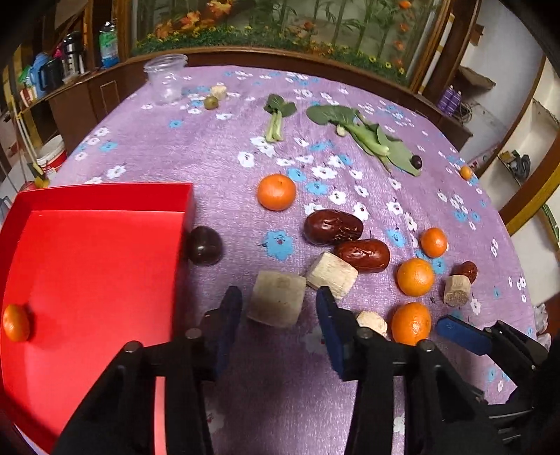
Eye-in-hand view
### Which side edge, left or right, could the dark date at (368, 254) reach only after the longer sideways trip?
left

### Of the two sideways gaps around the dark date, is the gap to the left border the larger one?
yes

